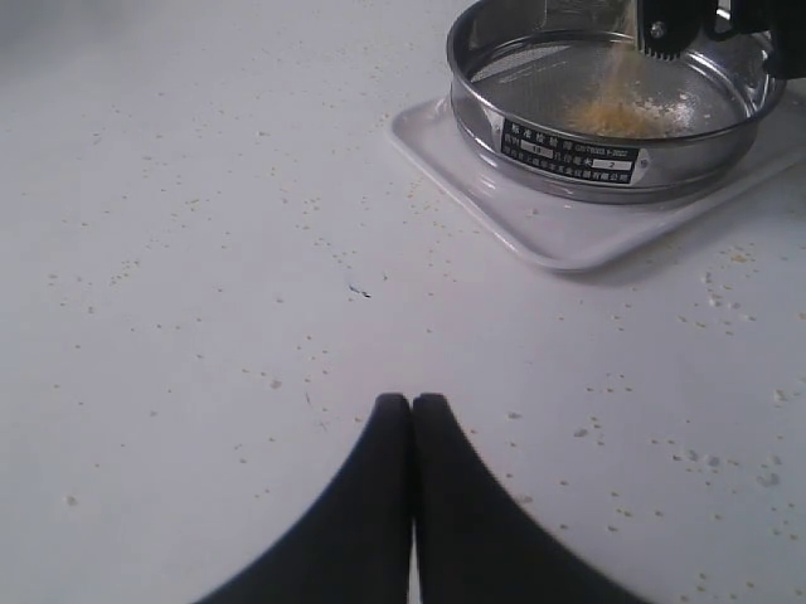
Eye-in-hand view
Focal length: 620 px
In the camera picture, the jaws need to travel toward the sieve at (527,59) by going up.
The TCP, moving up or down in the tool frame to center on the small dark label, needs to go 0.015 m up.
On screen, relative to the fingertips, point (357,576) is lower.
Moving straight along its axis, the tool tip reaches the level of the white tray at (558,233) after 0.229 m.
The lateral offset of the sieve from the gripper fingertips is 0.091 m right.
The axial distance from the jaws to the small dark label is 0.244 m.
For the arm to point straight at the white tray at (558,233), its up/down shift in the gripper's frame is 0.028 m down.
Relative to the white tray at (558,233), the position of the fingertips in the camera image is lower.
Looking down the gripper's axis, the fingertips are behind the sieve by 0.384 m.
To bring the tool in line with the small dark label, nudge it right.
